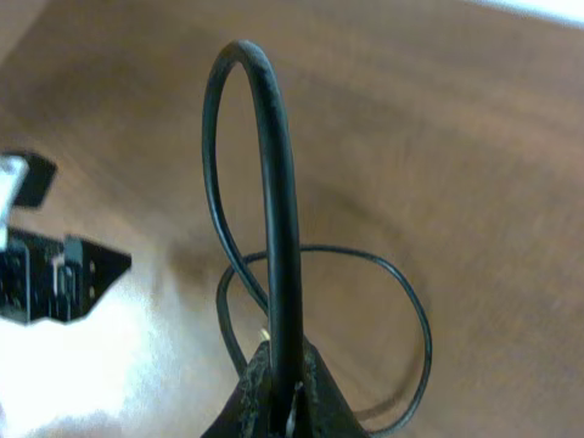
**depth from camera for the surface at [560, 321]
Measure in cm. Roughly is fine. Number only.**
30

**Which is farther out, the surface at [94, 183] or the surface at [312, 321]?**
surface at [94, 183]

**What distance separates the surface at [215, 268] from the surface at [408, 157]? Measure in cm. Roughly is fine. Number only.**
23

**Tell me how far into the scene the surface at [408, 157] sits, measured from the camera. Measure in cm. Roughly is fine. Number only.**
39

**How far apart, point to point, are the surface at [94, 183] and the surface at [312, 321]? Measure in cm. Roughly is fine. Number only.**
37

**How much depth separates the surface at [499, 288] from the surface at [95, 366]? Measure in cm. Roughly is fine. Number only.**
12

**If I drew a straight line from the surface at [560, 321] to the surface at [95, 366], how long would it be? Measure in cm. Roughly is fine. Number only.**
46

